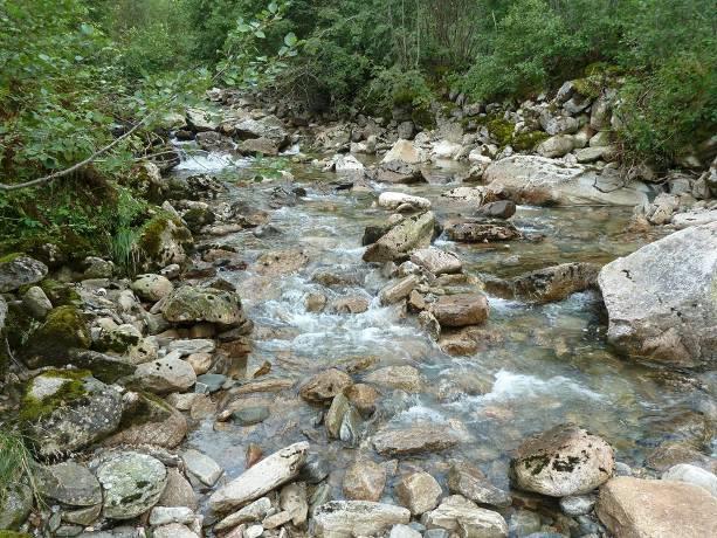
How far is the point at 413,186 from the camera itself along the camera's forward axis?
562 inches

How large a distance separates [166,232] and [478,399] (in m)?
5.14

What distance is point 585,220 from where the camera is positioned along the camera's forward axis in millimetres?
10495

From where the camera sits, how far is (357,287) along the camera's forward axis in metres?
7.43

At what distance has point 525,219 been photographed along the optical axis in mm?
10715

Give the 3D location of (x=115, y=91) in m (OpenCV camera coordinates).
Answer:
(-2.50, -1.82, 5.34)

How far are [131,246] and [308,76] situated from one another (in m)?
19.3

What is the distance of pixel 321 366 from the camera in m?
5.44

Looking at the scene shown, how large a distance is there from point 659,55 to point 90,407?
13.3m

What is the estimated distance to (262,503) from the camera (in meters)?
3.43

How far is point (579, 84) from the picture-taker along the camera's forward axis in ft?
48.1

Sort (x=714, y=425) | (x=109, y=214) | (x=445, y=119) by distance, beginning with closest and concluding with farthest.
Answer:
(x=714, y=425) < (x=109, y=214) < (x=445, y=119)

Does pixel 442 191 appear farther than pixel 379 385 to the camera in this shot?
Yes

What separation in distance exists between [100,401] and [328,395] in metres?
1.88

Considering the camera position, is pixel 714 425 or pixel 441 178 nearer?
pixel 714 425

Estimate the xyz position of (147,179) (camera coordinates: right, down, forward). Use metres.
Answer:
(-3.92, -1.67, 9.67)

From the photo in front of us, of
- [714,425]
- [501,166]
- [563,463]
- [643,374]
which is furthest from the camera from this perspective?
[501,166]

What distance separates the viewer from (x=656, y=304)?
18.0ft

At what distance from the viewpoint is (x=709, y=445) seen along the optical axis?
161 inches

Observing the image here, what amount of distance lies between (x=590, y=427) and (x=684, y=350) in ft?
5.57

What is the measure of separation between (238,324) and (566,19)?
1557cm

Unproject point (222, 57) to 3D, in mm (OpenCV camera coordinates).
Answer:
(-880, -1370, 3370)

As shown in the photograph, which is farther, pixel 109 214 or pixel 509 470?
pixel 109 214
